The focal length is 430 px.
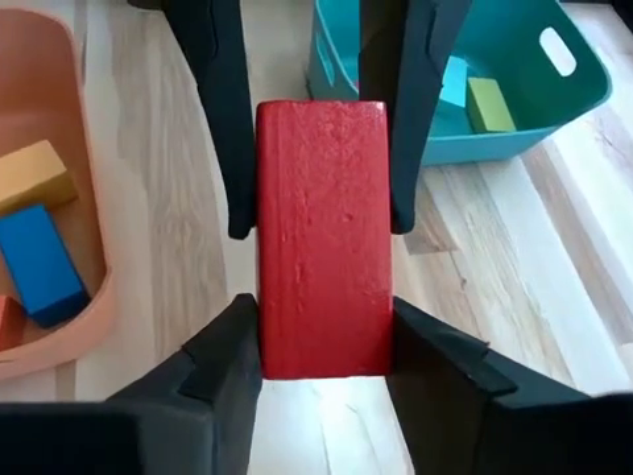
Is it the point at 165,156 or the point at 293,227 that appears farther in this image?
the point at 165,156

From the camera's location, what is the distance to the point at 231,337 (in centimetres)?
7.9

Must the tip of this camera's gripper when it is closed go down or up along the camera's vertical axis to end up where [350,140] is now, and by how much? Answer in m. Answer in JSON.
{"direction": "up", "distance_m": 0.040}

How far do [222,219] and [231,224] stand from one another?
0.655ft

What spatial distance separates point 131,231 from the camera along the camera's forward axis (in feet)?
0.888

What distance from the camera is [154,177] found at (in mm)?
293

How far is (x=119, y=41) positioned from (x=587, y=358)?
1.419ft

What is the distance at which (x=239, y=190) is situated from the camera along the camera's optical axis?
3.71 inches

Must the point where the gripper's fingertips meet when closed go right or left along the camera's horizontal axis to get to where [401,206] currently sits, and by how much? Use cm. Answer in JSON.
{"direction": "right", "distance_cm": 1.9}

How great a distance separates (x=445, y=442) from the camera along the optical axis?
0.232 ft

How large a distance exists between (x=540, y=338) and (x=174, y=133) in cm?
30.0

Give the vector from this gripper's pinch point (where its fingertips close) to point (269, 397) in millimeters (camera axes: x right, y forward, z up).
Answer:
(-29, 135, -74)

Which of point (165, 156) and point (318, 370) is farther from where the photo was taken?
point (165, 156)

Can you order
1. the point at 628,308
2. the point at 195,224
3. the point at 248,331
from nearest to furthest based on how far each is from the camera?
the point at 248,331
the point at 195,224
the point at 628,308

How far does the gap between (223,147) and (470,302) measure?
256 millimetres

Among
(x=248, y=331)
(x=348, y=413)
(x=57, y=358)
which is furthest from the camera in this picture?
(x=348, y=413)

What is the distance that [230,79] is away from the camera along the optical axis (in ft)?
0.290

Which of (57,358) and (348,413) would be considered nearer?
(57,358)

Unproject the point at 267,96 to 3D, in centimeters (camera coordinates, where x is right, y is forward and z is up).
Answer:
(-4.2, 35.2, 11.7)

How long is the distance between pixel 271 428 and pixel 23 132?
262 mm

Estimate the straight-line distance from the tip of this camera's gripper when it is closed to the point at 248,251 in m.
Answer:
0.181

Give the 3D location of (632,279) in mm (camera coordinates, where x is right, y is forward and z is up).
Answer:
(243, 346, -32)

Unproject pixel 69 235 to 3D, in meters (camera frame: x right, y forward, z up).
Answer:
(-0.158, 0.257, 0.001)

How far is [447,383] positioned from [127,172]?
278mm

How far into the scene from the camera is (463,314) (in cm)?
29.8

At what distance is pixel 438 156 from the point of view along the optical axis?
0.332m

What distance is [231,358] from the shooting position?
0.071 meters
